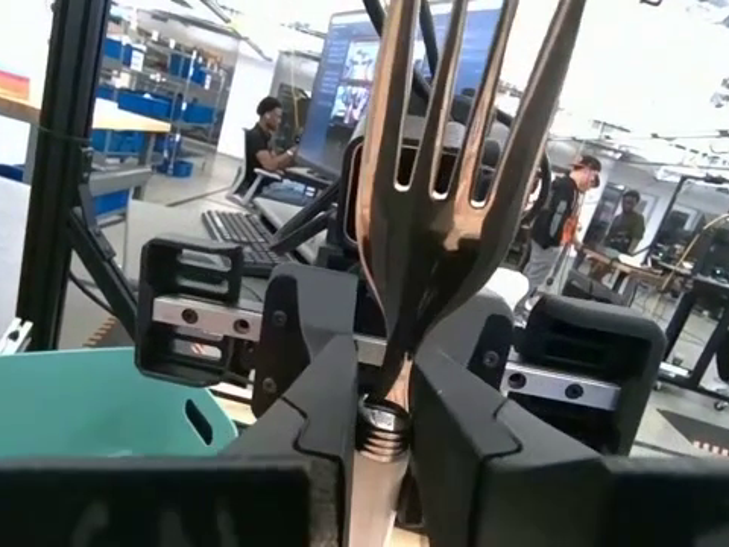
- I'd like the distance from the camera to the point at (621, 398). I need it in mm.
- 184 mm
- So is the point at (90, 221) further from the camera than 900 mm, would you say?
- No
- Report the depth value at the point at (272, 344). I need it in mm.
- 181 mm
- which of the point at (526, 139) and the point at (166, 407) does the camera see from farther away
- The point at (166, 407)
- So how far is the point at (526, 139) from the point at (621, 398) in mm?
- 138 mm
